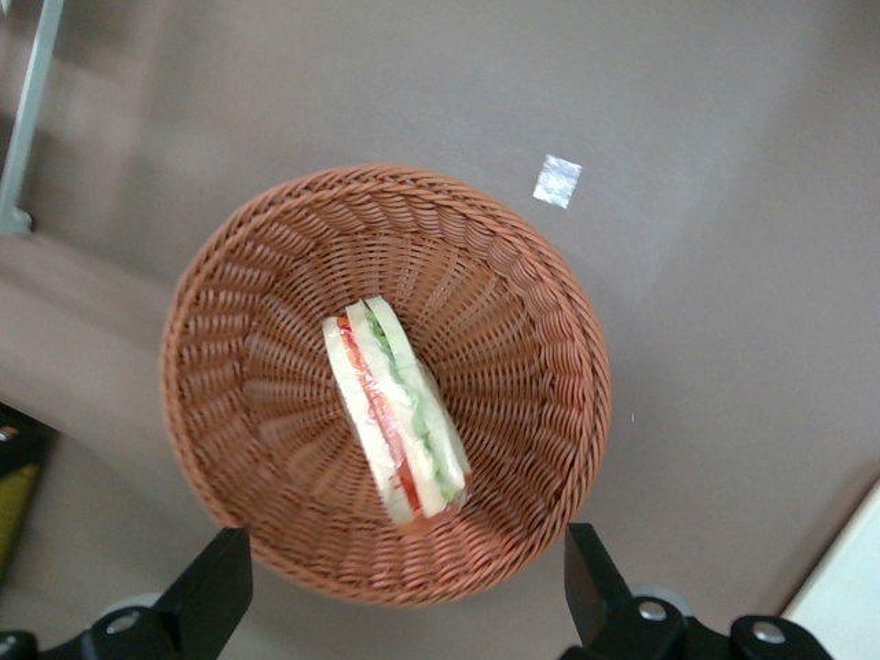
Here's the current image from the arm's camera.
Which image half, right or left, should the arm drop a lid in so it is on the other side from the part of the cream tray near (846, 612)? left
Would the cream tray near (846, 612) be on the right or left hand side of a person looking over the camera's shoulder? right
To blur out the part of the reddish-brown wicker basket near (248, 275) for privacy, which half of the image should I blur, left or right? left
